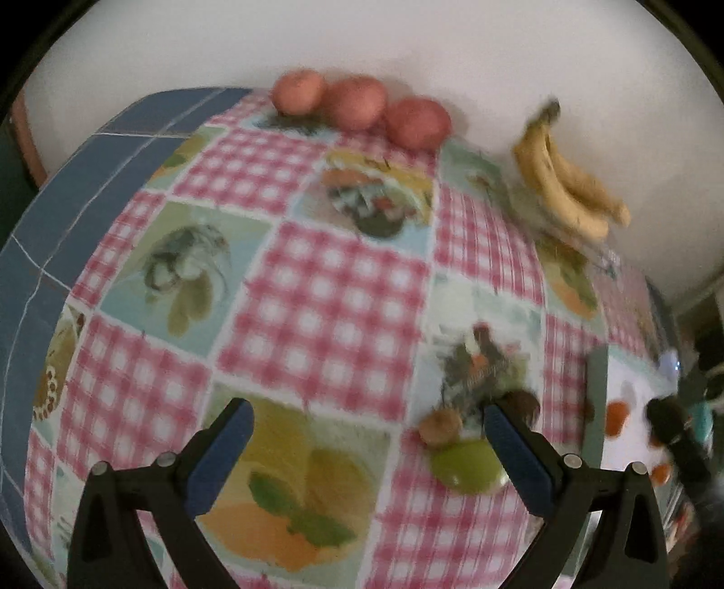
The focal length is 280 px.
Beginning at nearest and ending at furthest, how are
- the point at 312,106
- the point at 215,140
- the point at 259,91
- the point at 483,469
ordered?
the point at 483,469 → the point at 215,140 → the point at 312,106 → the point at 259,91

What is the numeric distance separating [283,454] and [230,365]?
0.062 m

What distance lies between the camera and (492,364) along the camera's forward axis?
195 millimetres

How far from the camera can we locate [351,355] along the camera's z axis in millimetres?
175

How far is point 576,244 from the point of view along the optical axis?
0.817 feet

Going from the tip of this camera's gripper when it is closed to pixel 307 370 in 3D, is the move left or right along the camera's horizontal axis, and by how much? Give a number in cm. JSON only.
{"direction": "left", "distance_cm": 3.6}

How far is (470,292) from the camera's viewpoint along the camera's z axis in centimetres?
21.3

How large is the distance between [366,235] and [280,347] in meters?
0.108

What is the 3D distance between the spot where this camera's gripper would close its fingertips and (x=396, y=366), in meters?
0.052

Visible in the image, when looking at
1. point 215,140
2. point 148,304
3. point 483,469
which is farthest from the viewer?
point 215,140

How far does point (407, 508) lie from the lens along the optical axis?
0.143 meters

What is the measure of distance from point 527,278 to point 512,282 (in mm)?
24

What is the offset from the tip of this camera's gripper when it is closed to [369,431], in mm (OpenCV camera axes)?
(2, 33, 28)

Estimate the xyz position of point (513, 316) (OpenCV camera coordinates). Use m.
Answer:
(0.125, -0.002, 0.215)

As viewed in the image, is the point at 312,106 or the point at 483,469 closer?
the point at 483,469

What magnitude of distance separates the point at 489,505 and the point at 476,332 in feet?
0.434

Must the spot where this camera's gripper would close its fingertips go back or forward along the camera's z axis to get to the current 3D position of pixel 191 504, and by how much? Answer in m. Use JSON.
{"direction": "back", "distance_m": 0.079}

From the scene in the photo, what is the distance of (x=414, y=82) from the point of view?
0.272 meters

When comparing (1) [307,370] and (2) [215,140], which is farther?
(2) [215,140]

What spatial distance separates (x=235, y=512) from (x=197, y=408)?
67 millimetres

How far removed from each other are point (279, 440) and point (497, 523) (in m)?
0.166

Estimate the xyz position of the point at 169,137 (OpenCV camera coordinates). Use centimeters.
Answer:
(-24.5, -22.5, 22.3)

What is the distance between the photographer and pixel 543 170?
0.205 meters

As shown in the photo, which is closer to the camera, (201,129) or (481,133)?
(201,129)

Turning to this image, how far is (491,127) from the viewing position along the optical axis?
0.301 m

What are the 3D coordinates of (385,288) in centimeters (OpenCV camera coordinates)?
(1.3, -2.1, 19.8)

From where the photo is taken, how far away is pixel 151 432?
123 mm
